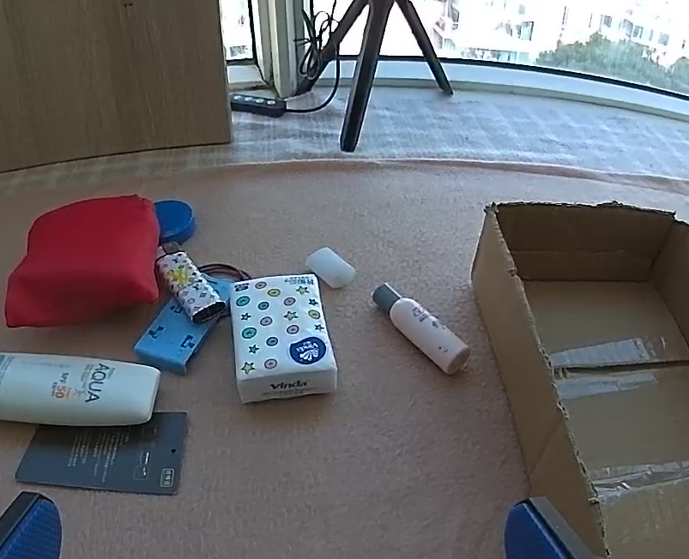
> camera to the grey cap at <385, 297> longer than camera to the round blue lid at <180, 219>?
no
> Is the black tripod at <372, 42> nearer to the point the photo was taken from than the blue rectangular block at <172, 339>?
no
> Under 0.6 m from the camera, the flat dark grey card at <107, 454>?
yes
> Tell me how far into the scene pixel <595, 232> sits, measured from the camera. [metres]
Estimated at 0.341 m.
